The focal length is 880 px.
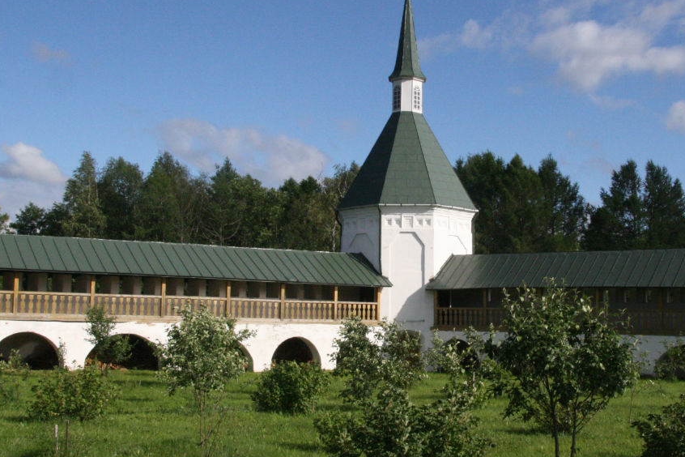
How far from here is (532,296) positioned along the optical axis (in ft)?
32.5

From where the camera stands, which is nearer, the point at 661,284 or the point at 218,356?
the point at 218,356

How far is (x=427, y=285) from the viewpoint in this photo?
92.1ft

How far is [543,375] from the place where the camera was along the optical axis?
31.2ft

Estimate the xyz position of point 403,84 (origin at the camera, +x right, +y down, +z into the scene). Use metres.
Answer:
(2.18, -5.13, 31.11)

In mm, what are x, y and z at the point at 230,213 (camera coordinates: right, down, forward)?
(-6437, -871, 51214)

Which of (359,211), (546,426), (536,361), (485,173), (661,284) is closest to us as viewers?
(536,361)

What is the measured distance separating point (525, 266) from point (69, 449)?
18.2 meters

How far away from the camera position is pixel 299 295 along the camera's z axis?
1110 inches

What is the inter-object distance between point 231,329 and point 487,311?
57.7ft

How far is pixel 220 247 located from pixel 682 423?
18.4 meters

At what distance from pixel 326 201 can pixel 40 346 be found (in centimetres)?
2260

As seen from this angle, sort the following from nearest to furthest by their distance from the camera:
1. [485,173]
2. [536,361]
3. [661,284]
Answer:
[536,361], [661,284], [485,173]

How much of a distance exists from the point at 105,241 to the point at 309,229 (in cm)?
2129

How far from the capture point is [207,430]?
531 inches

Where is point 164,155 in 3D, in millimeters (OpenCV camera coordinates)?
(-11504, -4774, 57922)

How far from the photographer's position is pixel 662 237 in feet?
151

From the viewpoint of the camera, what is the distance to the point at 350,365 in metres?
14.4

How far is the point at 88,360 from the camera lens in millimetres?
23242

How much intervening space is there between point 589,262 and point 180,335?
17465 mm

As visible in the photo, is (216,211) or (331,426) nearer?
(331,426)

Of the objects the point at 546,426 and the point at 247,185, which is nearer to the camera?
the point at 546,426

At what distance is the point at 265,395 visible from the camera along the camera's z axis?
1666 centimetres
